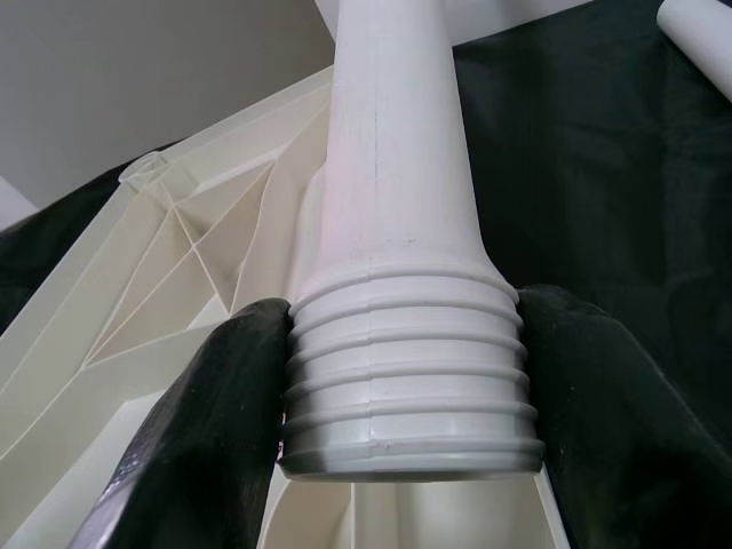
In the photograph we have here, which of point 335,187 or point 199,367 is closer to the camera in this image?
point 199,367

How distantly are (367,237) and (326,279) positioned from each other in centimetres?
1.2

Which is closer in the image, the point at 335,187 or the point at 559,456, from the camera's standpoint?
the point at 559,456

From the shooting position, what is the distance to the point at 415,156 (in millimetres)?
99

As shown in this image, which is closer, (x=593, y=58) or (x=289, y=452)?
(x=289, y=452)

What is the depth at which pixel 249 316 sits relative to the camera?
0.262 feet

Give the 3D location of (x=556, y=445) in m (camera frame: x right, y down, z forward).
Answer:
(0.029, 0.027, 0.070)

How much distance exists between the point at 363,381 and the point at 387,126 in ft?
0.199

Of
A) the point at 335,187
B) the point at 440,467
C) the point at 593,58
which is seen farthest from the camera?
the point at 593,58

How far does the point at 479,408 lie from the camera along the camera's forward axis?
6.8cm

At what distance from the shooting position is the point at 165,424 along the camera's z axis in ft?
0.198

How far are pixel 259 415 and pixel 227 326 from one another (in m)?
0.016

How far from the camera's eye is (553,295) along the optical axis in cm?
8.2

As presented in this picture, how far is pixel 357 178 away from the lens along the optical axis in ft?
0.323

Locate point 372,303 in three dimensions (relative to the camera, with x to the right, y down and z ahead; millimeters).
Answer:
(1, 6, 74)

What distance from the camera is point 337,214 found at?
0.315ft

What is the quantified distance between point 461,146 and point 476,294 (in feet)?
0.158

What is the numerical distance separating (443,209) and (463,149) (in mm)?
30

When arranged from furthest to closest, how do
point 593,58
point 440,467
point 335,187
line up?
point 593,58, point 335,187, point 440,467

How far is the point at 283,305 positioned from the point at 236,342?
0.055 ft

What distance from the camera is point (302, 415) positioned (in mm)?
74

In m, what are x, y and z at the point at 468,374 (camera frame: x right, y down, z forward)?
(0.016, 0.016, 0.070)

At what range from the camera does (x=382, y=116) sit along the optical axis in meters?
0.107
